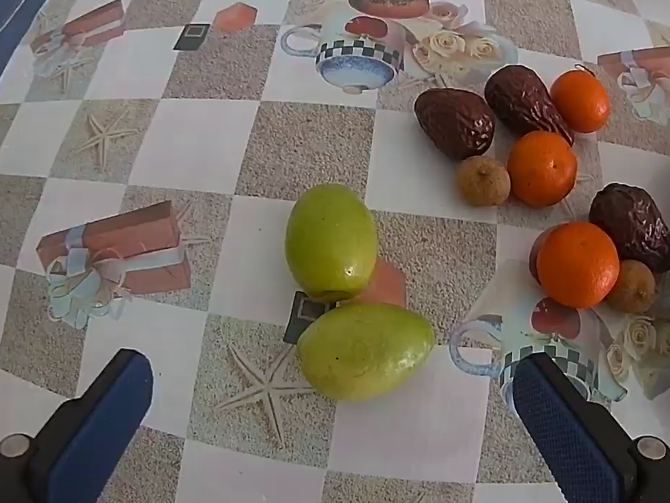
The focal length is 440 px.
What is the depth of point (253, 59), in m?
0.244
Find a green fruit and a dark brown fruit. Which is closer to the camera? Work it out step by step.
Green fruit: at (363, 348), depth ≈ 15.2 cm
Dark brown fruit: at (520, 101), depth ≈ 18.9 cm
Depths: 15.2 < 18.9
Closer to the camera: green fruit
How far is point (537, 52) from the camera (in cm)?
23.1
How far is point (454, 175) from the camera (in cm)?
20.6
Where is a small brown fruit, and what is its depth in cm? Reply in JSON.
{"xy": [481, 178], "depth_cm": 18.3}
